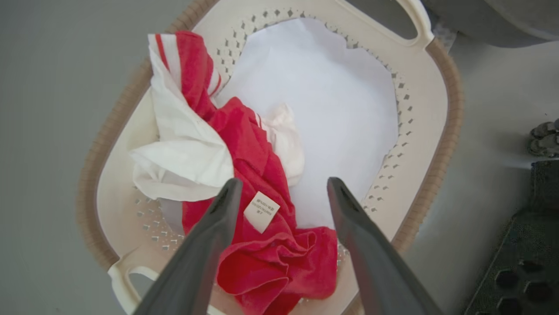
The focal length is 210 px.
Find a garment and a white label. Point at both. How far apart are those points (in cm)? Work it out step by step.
Garment: pixel (276, 268), depth ≈ 17.5 cm
White label: pixel (260, 210), depth ≈ 20.2 cm
Offset in the image plane ≈ 4.5 cm
Depth offset = 20.2 − 17.5 = 2.7 cm
Straight-line distance = √(offset in the image plane² + depth offset²) = √(4.5² + 2.7²) = 5.2 cm
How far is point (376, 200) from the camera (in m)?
0.22
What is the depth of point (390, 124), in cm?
24.4
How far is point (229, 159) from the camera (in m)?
0.17
